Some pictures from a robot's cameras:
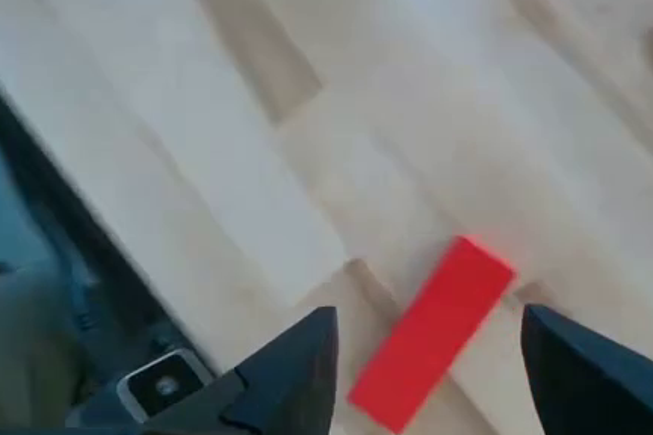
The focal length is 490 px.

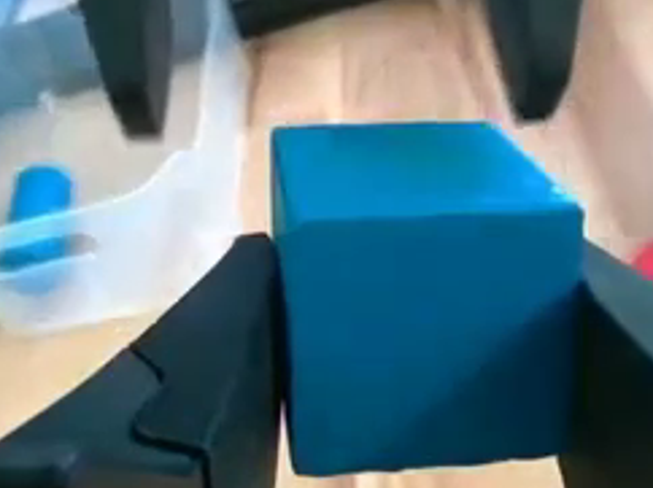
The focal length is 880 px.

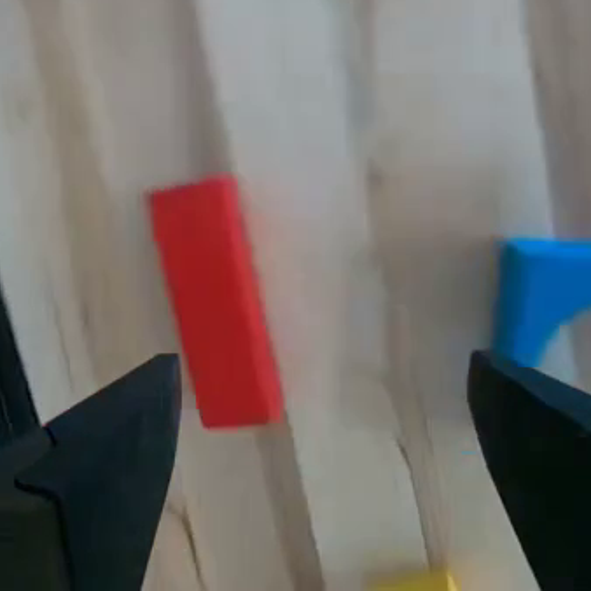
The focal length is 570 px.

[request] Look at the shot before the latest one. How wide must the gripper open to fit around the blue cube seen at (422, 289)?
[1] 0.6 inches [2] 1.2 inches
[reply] [2]
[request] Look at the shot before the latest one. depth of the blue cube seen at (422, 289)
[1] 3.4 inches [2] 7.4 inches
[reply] [1]
